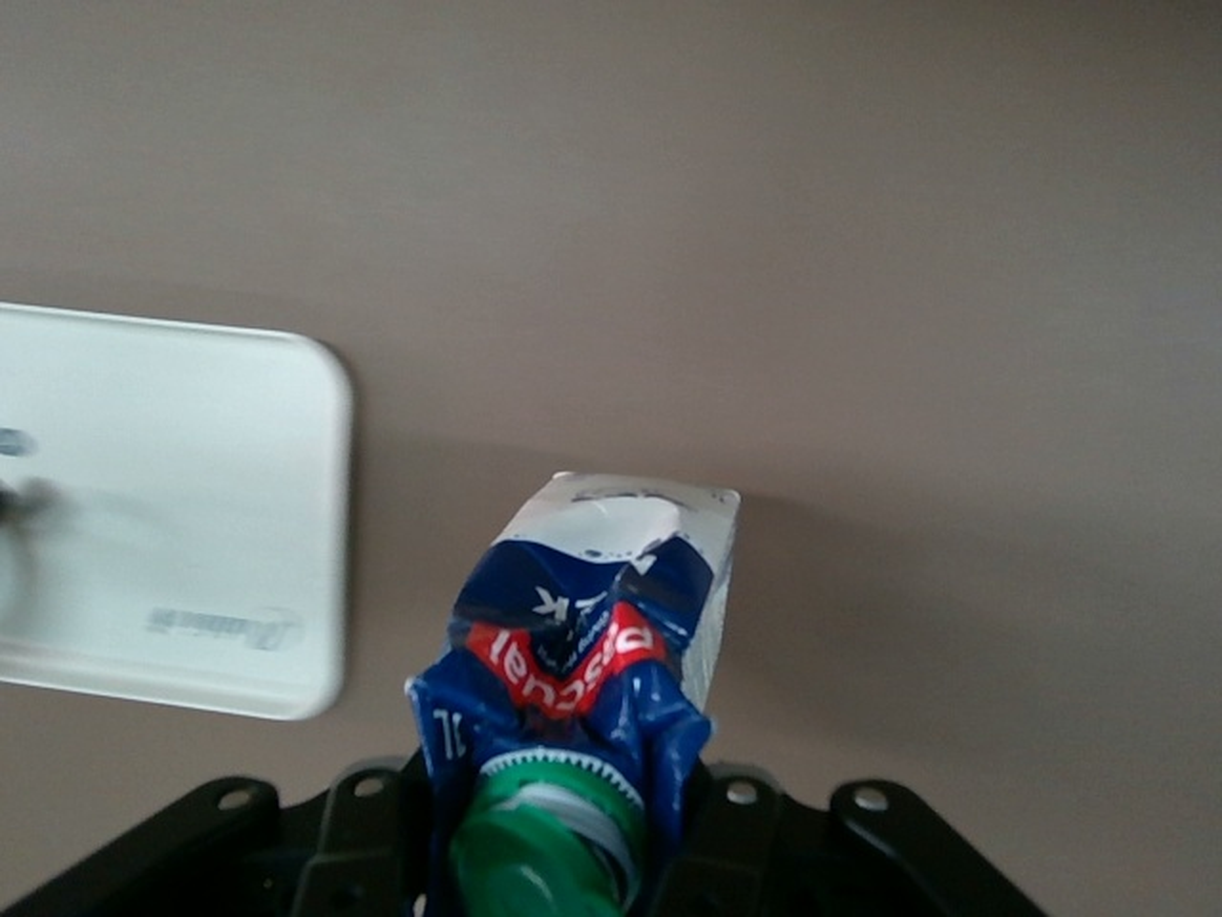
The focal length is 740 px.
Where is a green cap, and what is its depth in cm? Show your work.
Position in the image: (520, 860)
Opposite edges: (453, 836), (644, 836)
Size in the image = 644 - 453 = 191 px
Real size ≈ 3.0 cm
Distance from the camera = focal length · real size / size in the image = 740 · 3.0 / 191 = 11.6 cm
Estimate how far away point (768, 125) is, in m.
0.353
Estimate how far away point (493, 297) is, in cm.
37.9
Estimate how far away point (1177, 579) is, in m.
0.377
